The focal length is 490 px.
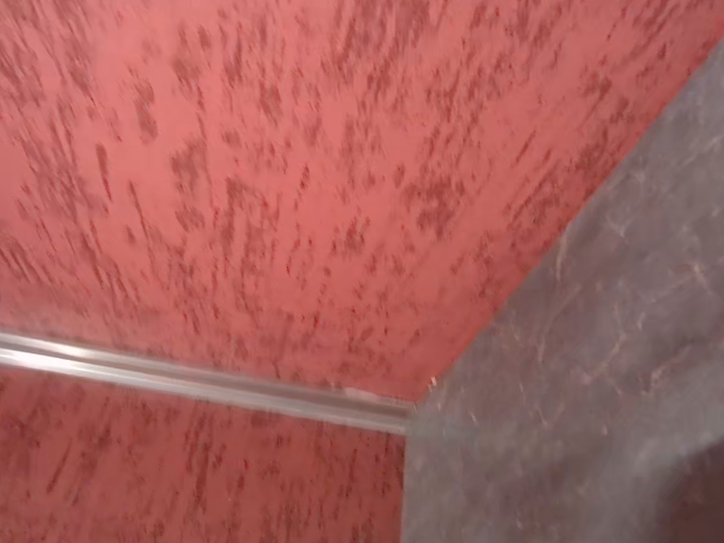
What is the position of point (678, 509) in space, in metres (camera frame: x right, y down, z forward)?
(0.165, 0.116, 0.227)

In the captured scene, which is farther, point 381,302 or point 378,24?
point 381,302

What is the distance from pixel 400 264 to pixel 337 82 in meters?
0.20

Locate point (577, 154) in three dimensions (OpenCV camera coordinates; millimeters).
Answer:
(171, -85, 377)

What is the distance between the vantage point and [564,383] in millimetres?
359

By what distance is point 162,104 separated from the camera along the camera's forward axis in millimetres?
397

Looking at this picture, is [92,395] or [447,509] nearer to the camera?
[447,509]

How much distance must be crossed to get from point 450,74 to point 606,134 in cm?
12.6

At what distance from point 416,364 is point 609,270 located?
1.270 feet

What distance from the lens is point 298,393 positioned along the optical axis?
0.76 m

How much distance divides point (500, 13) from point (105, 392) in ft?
2.20

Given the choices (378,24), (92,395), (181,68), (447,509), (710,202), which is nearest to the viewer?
(710,202)

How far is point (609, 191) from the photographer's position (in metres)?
0.36

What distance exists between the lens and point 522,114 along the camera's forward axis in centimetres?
35.8

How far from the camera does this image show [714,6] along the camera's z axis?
282 millimetres

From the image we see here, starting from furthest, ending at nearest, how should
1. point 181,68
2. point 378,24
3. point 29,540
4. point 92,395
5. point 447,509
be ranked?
point 92,395, point 29,540, point 447,509, point 181,68, point 378,24

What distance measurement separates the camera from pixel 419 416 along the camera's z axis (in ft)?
2.26

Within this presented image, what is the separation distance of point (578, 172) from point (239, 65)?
0.26m

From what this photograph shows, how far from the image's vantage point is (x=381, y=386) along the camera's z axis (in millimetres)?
759

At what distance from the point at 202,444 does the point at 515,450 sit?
47.8cm

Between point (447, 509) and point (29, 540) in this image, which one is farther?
point (29, 540)

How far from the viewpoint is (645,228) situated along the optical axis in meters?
0.31

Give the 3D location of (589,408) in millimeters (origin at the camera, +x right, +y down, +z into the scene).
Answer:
(159, 90, 319)
